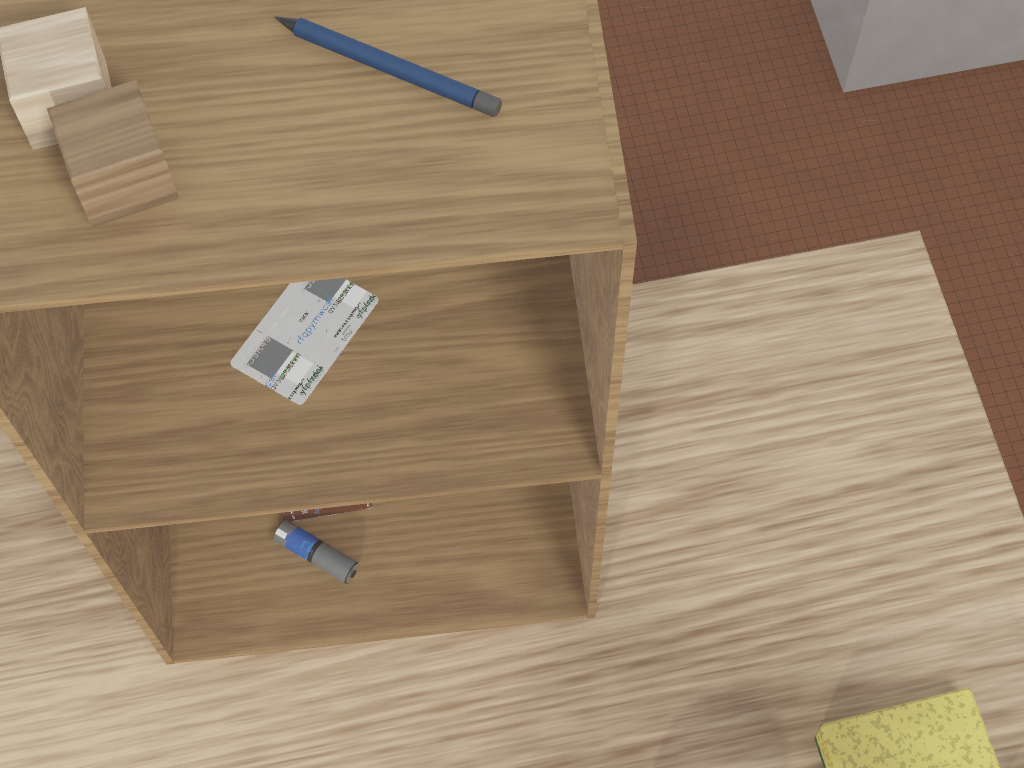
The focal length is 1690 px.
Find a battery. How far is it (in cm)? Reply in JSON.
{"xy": [316, 551], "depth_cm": 124.2}
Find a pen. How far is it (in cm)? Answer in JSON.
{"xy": [393, 65], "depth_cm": 78.3}
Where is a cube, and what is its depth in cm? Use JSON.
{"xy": [50, 68], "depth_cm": 74.5}
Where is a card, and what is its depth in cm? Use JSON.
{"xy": [304, 335], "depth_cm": 103.5}
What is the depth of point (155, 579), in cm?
119.1
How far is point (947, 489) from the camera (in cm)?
128.4
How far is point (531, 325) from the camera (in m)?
1.037
